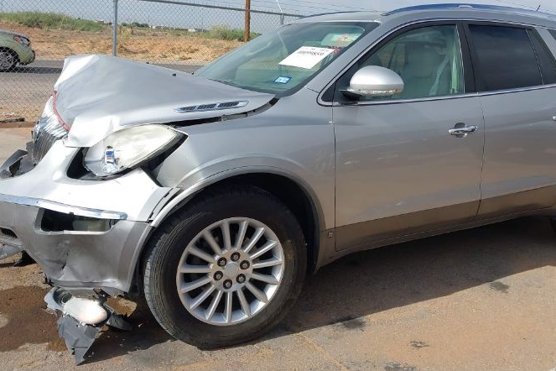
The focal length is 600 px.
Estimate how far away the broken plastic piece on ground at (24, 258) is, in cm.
393.8
